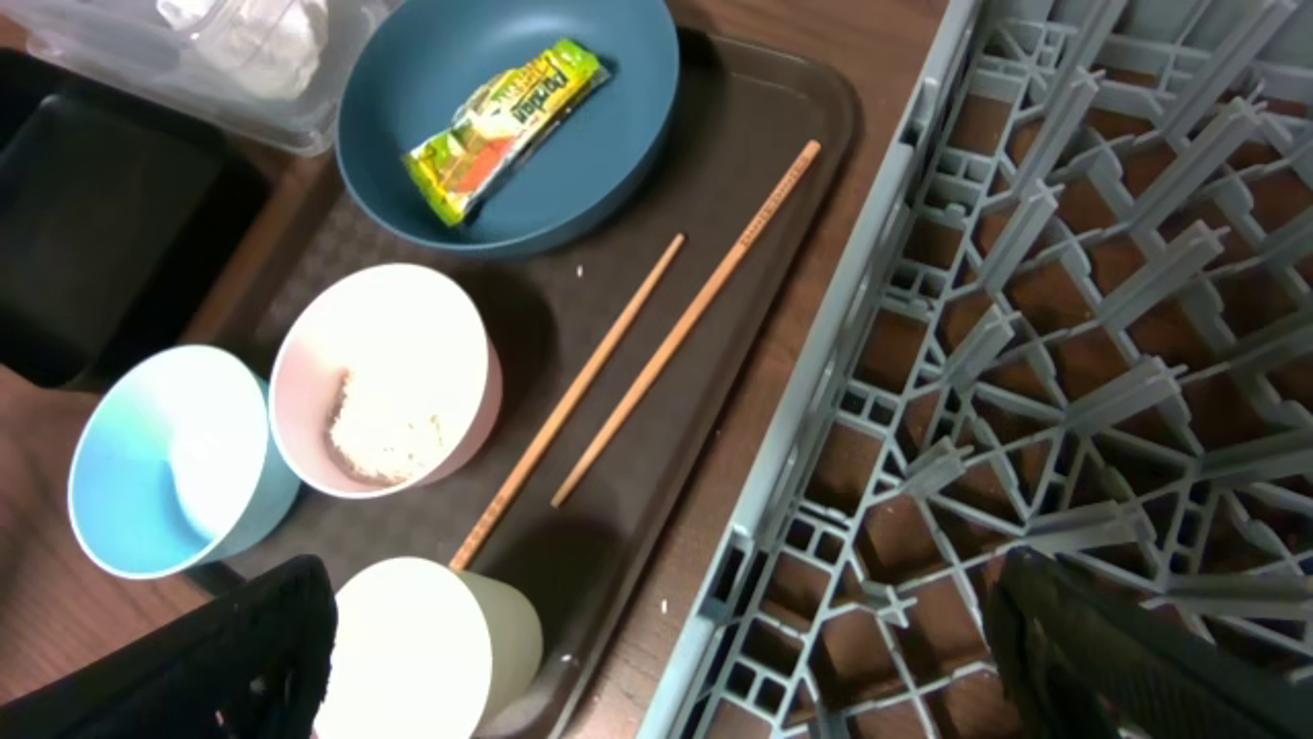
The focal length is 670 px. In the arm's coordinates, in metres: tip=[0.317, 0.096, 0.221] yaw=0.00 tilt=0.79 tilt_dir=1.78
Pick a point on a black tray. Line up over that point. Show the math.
Black tray: at (764, 101)
Where the gripper would land: (742, 606)
Offset right in the image ≈ 0.020 m
Offset up in the image ≈ 0.275 m
Image right, in the arm's axes = (cos(yaw), sin(yaw)) = (cos(0.00), sin(0.00)) = (1.000, 0.000)
Image up, in the arm's axes = (-sin(yaw), cos(yaw)) = (0.000, 1.000)
Move = offset right × image right + offset up × image up = 0.020 × (1.000, 0.000) + 0.275 × (0.000, 1.000) = (0.020, 0.275) m
Goal = tip + move = (0.317, 0.096) + (0.020, 0.275) = (0.337, 0.371) m
Distance to move = √(0.020² + 0.275²) = 0.276 m
Lined up already (within 0.02 m)? 0.276 ≥ 0.02, so no
